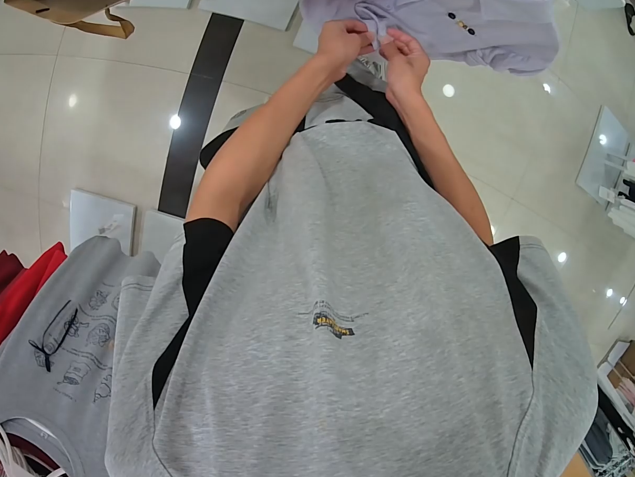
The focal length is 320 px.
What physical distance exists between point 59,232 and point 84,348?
136.9 centimetres

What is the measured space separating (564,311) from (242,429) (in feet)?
0.932

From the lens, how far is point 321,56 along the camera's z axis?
0.389 metres

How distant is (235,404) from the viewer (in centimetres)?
17.8

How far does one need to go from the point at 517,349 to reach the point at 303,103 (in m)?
0.365

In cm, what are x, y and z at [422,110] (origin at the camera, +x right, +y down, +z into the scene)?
(15.1, -18.5, 42.3)

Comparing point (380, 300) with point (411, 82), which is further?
point (411, 82)

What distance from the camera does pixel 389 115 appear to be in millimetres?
449

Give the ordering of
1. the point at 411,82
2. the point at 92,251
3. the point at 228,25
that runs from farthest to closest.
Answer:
the point at 228,25, the point at 92,251, the point at 411,82

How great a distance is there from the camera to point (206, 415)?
0.579ft

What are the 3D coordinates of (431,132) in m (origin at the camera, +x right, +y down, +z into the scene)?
(0.163, -0.153, 0.425)

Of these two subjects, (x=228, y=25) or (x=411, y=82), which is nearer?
(x=411, y=82)

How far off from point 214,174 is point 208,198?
29 millimetres

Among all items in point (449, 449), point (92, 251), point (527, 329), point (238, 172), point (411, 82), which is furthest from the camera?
point (92, 251)

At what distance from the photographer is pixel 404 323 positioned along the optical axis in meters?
0.211

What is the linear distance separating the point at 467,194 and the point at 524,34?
258mm

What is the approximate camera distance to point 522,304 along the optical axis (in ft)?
0.742

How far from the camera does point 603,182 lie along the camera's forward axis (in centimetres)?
148.1

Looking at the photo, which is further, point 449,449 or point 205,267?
point 205,267

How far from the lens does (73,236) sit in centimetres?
135.5

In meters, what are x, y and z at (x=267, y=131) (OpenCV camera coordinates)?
(-0.061, -0.129, 0.371)

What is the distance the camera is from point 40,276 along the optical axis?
22.79 inches

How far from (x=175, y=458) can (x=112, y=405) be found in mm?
70
